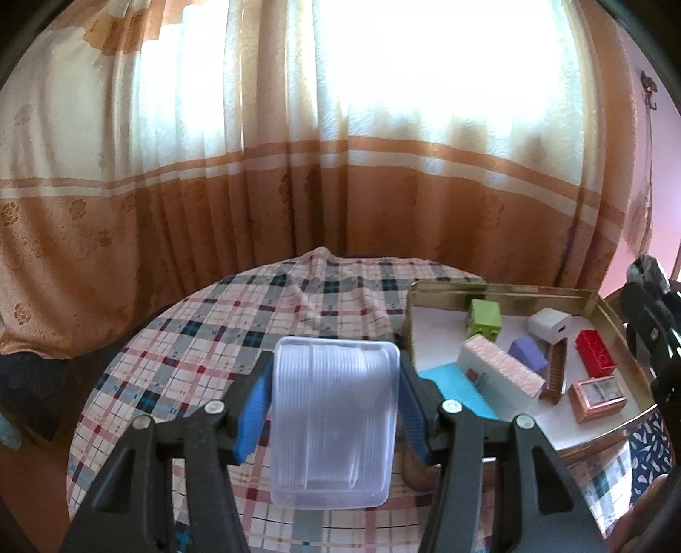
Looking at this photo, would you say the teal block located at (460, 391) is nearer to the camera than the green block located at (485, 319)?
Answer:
Yes
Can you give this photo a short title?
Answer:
Gripper at a checkered table
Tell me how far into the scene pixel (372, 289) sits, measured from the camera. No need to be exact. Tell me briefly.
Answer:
Maybe 34 centimetres.
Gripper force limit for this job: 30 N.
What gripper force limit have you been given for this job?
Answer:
The gripper force limit is 30 N.
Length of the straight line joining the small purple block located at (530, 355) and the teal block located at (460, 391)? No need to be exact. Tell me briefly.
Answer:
roughly 8 centimetres
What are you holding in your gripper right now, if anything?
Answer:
I'm holding a clear, ribbed plastic container between my fingers.
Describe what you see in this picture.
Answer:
A gripper holds a clear plastic container over a table with a plaid cloth, beside an open box of colourful small objects, with orange and cream curtains behind.
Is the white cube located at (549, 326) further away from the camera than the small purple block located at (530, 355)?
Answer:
Yes
